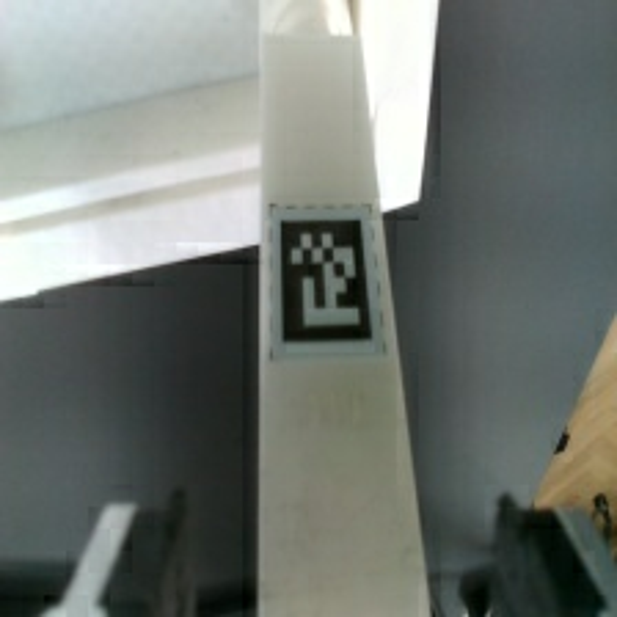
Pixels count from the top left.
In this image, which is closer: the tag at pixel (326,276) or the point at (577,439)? The tag at pixel (326,276)
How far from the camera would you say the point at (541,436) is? 373 millimeters
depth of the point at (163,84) 188 millimeters
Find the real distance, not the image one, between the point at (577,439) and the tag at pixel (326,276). 3042 millimeters
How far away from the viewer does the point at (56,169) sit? 179 millimeters
